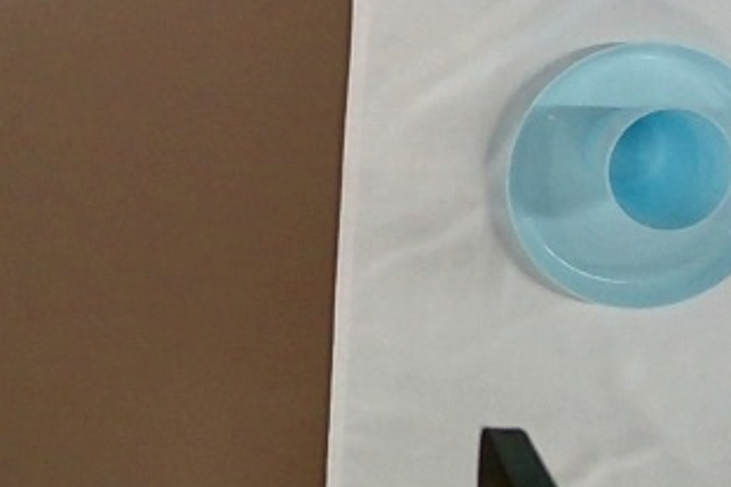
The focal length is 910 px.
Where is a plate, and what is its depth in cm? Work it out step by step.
Pixel: (565, 239)
Opposite edges: (637, 307), (650, 46)
Apparent span = √((650 − 637)² + (307 − 46)²) = 261 px
Physical span ≈ 18.2 cm
Depth = focal length × physical span ÷ apparent span = 910 × 18.2 ÷ 261 = 63.5 cm
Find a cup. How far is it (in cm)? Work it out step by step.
Pixel: (666, 165)
Opposite edges: (641, 45), (641, 305)
Apparent span = 305 − 45 = 260 px
Physical span ≈ 18.1 cm
Depth = focal length × physical span ÷ apparent span = 910 × 18.1 ÷ 260 = 63.4 cm
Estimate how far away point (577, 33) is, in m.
0.61
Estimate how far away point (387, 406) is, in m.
0.66
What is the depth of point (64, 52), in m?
0.63
